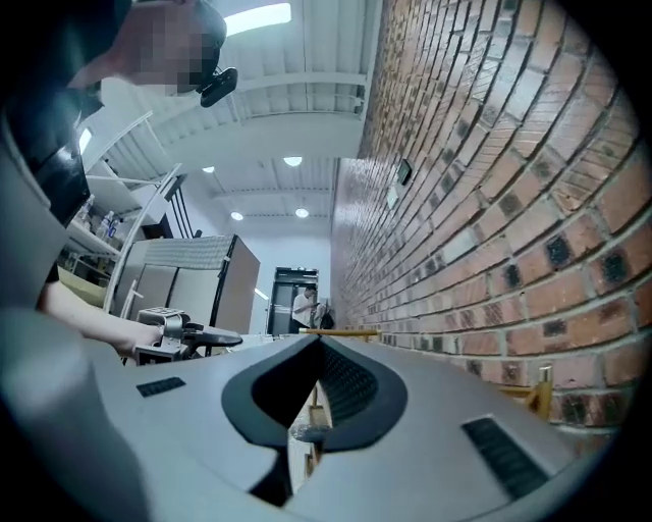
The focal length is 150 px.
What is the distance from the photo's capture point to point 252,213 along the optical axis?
6.988m

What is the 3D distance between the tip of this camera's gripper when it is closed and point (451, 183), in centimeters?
50.3

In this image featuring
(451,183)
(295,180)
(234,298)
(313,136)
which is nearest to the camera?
(451,183)

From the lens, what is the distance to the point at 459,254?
0.315 meters

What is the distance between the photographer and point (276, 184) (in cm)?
556.0

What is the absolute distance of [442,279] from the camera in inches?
14.81

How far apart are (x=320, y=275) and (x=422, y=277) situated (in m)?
5.795

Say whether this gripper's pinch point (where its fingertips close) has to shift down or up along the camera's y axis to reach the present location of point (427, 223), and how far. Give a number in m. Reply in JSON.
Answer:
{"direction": "up", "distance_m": 0.168}

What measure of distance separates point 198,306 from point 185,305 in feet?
0.754

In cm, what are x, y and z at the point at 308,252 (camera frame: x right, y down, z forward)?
(-54.9, -24.3, 663.7)

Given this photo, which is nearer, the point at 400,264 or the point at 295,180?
the point at 400,264

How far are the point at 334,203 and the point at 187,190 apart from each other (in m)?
5.384

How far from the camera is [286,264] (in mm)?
6371

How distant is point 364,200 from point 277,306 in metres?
5.499

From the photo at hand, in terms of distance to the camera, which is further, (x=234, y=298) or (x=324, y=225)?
(x=324, y=225)

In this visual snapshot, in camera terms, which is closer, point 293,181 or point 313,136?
point 313,136

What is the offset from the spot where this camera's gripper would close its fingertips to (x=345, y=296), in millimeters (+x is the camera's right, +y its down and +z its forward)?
(359, 485, 2002)

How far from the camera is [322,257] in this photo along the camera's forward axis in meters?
6.553

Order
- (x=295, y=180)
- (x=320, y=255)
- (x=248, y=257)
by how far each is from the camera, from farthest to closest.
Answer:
1. (x=320, y=255)
2. (x=295, y=180)
3. (x=248, y=257)

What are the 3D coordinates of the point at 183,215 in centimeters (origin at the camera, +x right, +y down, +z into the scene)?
(-405.1, -125.3, 358.2)

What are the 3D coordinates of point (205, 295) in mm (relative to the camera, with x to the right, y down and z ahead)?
(-1311, 423, 1485)

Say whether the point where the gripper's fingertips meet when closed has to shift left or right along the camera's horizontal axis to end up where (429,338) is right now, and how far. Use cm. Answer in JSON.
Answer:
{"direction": "right", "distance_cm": 35.3}

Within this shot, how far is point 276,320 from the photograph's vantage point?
218.11 inches

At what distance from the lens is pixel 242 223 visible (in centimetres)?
714.8

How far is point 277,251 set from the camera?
21.732 feet

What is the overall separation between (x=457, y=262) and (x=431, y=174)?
30.1 cm

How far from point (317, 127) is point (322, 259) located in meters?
5.422
